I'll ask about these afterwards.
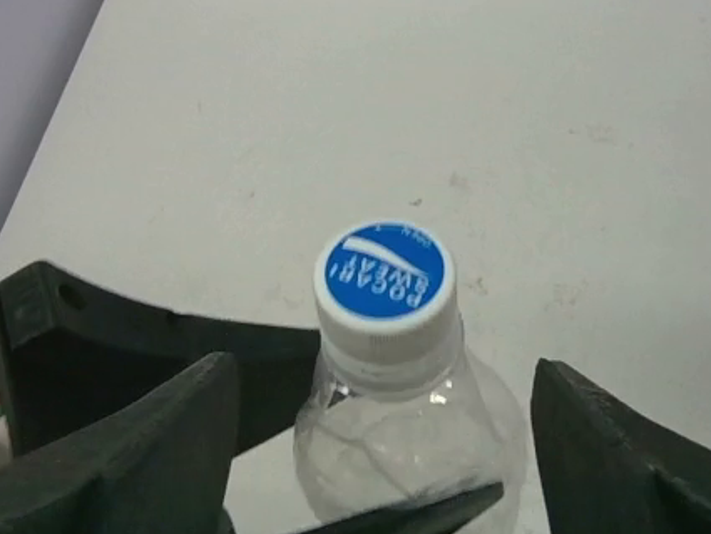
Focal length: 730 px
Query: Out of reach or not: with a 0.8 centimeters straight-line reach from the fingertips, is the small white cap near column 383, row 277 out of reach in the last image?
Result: Yes.
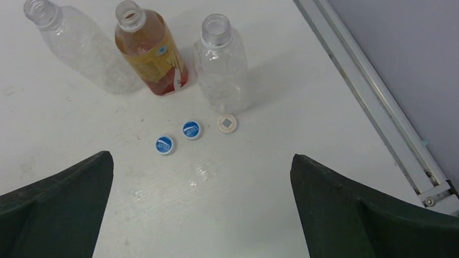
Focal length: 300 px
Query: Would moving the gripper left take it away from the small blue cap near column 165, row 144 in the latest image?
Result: No.
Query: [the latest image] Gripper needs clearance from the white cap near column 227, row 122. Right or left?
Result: left
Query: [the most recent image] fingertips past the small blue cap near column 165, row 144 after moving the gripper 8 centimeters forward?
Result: No.
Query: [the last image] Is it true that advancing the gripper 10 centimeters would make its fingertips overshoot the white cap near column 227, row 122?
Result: No.
